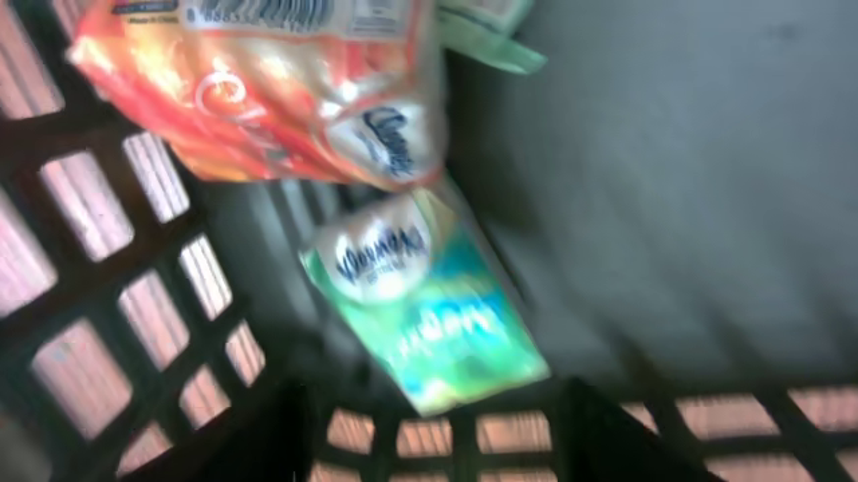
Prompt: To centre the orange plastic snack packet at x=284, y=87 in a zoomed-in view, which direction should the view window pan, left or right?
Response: left

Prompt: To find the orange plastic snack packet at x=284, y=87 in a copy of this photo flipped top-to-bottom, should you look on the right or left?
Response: left

